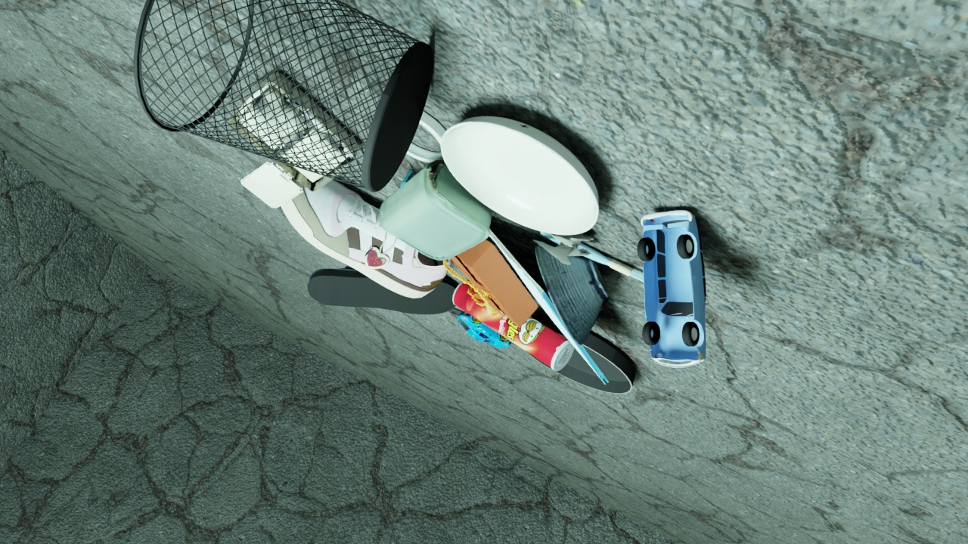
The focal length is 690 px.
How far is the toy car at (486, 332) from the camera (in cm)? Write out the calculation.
Edges: (457, 316), (506, 348)
Actual size parallel to the image plane: about 10.2 cm
Size in the image = sqrt((506 - 457)^2 + (348 - 316)^2) = 59 px
Depth = focal length * actual size / size in the image = 690 * 10.2 / 59 = 119.3 cm
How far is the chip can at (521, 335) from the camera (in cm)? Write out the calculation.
Edges: (456, 288), (569, 360)
Actual size parallel to the image plane: about 21.5 cm
Size in the image = sqrt((569 - 456)^2 + (360 - 288)^2) = 134 px
Depth = focal length * actual size / size in the image = 690 * 21.5 / 134 = 110.7 cm
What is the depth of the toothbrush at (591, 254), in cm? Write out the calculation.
Edges: (542, 247), (641, 270)
Actual size parallel to the image plane: about 12.3 cm
Size in the image = sqrt((641 - 542)^2 + (270 - 247)^2) = 102 px
Depth = focal length * actual size / size in the image = 690 * 12.3 / 102 = 83.2 cm
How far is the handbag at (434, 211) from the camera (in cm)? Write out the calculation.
Edges: (405, 183), (470, 249)
Actual size parallel to the image plane: about 11.3 cm
Size in the image = sqrt((470 - 405)^2 + (249 - 183)^2) = 93 px
Depth = focal length * actual size / size in the image = 690 * 11.3 / 93 = 83.8 cm
